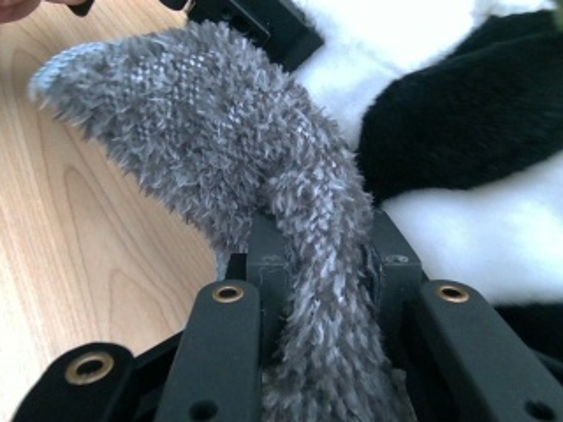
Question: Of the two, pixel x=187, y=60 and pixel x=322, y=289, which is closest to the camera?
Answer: Pixel x=322, y=289 is closest.

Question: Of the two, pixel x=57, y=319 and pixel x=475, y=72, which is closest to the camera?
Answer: Pixel x=475, y=72 is closest.

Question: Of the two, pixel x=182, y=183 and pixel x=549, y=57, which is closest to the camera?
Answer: Pixel x=549, y=57 is closest.

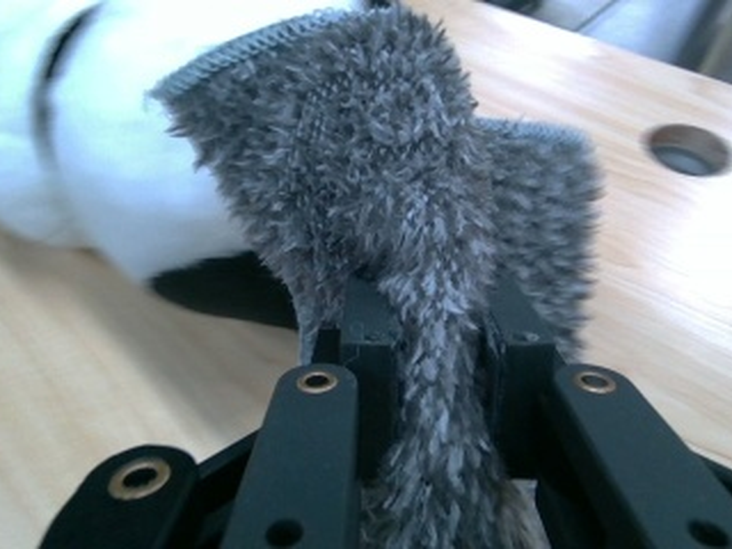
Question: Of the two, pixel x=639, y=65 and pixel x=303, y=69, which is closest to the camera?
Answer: Pixel x=303, y=69 is closest.

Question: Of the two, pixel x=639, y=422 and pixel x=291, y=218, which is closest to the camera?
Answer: Pixel x=639, y=422 is closest.

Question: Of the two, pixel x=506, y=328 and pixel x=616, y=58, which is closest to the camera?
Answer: Pixel x=506, y=328 is closest.

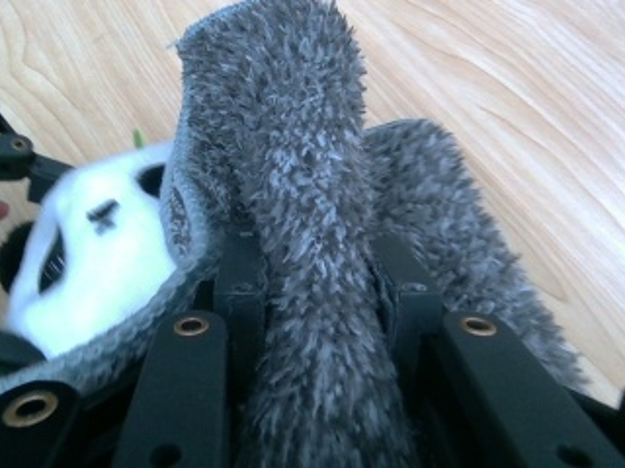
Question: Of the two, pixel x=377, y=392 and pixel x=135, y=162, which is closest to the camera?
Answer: Pixel x=377, y=392 is closest.

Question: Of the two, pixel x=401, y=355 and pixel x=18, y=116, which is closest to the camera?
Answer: Pixel x=401, y=355 is closest.

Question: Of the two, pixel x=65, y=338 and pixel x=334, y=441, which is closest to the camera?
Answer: Pixel x=334, y=441 is closest.

